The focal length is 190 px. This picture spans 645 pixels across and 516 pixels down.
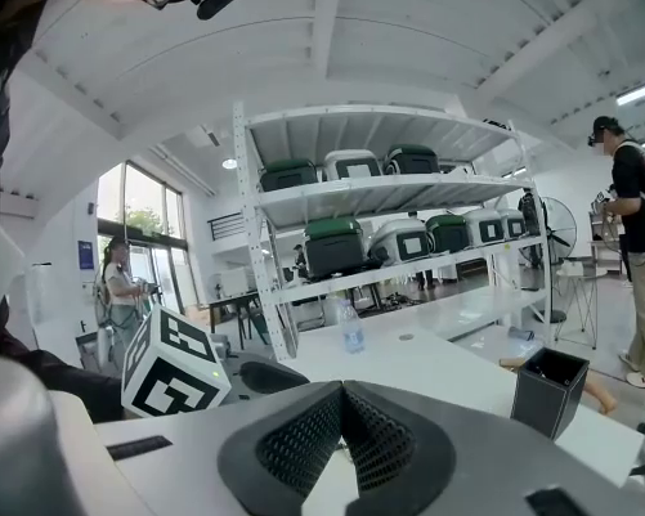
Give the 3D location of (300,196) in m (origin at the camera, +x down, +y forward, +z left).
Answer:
(-0.261, 0.818, 0.094)

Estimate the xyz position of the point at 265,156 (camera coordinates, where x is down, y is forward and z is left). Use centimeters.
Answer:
(-63.6, 116.1, 35.8)

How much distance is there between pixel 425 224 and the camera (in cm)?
108.2

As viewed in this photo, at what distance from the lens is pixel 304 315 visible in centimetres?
340.5

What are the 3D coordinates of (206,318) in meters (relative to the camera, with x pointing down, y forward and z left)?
(1.468, 4.536, 3.012)

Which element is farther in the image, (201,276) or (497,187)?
(201,276)

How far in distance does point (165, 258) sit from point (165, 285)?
731 millimetres

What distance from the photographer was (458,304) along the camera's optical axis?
46.69 inches

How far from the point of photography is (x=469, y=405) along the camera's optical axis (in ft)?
0.799

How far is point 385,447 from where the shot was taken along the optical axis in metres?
0.054

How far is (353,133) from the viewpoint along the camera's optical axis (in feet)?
3.525

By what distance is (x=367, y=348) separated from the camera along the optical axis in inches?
25.84

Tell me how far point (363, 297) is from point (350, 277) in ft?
9.291

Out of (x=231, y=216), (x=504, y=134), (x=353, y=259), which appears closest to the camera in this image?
(x=353, y=259)

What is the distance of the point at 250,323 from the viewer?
2.772m

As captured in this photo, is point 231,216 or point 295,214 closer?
point 295,214

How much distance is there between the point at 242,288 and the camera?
1.888 meters

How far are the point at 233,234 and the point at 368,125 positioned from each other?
6.082m

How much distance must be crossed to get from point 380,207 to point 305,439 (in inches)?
56.66

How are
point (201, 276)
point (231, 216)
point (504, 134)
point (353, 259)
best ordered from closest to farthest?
point (353, 259), point (504, 134), point (201, 276), point (231, 216)

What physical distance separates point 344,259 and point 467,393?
2.246ft

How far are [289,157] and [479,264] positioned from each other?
4.309m

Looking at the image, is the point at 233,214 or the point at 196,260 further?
the point at 233,214
